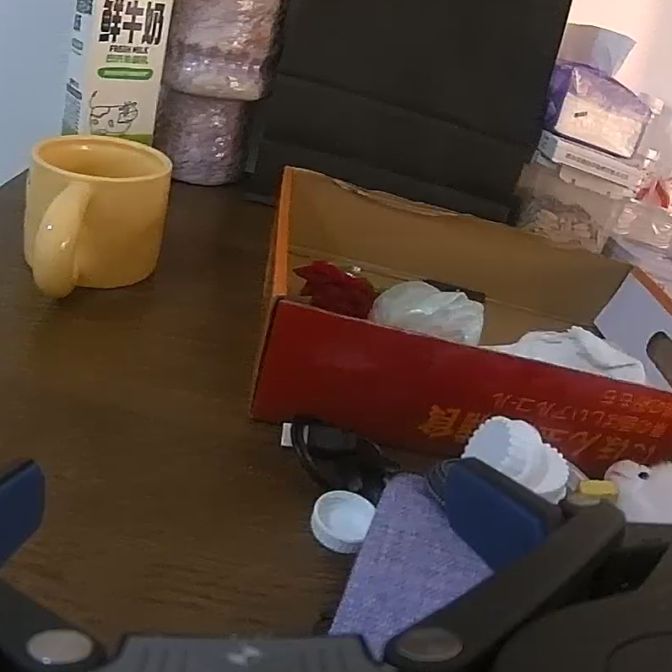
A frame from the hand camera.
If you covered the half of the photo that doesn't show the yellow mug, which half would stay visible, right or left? Left.
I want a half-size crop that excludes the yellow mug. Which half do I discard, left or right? Left.
